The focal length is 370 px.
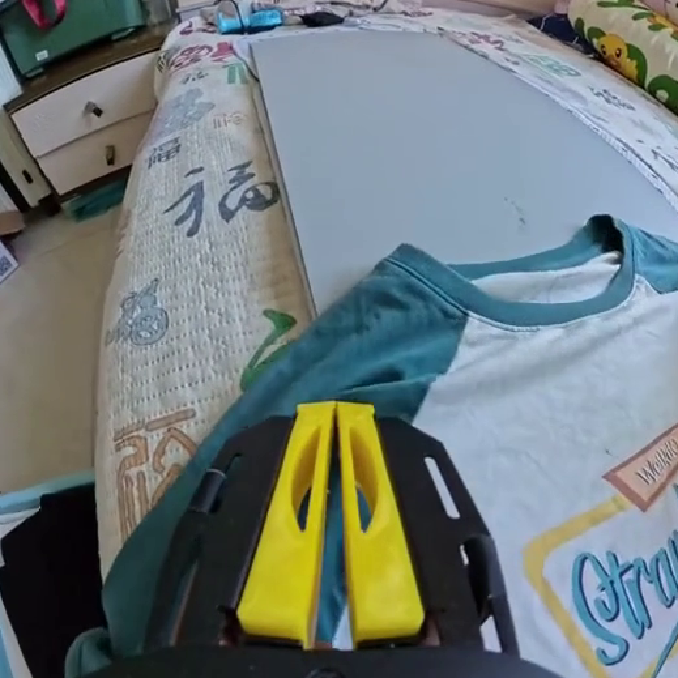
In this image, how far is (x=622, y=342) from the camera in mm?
211

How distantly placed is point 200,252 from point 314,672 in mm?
302

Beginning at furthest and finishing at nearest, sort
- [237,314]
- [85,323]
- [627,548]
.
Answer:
1. [85,323]
2. [237,314]
3. [627,548]

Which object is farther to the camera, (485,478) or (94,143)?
(94,143)

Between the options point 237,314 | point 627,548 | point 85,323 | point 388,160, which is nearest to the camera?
point 627,548

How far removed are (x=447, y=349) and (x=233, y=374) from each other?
0.433 ft

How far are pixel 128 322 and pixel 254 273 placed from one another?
110 mm

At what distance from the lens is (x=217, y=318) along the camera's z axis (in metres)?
0.252

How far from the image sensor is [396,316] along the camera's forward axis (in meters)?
0.213

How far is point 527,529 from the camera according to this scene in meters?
0.148

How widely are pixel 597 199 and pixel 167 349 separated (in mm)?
424

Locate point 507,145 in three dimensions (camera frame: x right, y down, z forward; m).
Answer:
(0.187, -0.224, 0.365)

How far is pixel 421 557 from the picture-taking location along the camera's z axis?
65mm

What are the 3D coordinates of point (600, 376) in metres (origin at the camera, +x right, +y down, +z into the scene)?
(0.165, 0.018, 0.196)

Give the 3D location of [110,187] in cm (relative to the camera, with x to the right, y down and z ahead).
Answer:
(-76.1, -53.9, 105.7)

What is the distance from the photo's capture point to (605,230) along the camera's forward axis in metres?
0.281

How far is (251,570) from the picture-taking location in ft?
0.204

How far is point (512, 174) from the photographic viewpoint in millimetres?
327

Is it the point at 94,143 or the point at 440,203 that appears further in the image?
the point at 94,143

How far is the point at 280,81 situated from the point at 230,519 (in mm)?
596

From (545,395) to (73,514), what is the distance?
0.460 m

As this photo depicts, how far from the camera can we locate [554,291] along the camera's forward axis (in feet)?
0.773

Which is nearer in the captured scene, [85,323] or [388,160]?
[388,160]
